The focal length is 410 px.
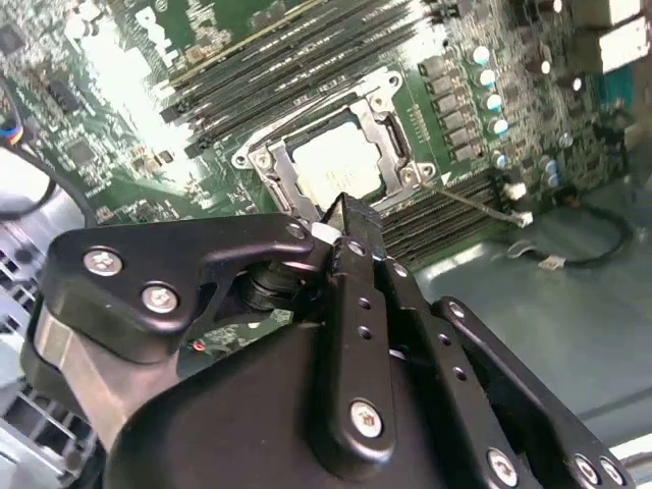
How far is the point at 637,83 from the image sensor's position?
213 mm

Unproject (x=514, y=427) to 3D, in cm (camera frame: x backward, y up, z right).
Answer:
(-9.9, -4.6, 4.7)

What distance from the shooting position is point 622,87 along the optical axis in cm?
21.9

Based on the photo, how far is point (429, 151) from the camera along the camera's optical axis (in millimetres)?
237

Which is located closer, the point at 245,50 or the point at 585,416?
the point at 585,416

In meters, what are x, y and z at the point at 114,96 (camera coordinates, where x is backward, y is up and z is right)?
(-0.210, 0.076, -0.110)

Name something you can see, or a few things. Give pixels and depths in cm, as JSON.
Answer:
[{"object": "cpu", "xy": [333, 163], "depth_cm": 22.8}, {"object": "socket", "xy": [390, 128], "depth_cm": 22.6}]

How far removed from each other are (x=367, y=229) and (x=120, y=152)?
154mm

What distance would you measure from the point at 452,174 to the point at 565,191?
79mm

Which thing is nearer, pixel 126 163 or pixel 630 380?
pixel 630 380

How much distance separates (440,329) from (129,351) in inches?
2.77

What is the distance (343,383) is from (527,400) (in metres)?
0.056

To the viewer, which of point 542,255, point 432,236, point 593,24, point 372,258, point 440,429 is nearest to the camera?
point 440,429

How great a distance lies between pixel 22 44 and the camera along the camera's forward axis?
0.641 feet

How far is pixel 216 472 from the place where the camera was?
0.175 feet

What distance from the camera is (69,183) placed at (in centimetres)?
22.1

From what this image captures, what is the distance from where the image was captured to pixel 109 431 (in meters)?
0.065

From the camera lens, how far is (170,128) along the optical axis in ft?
0.719
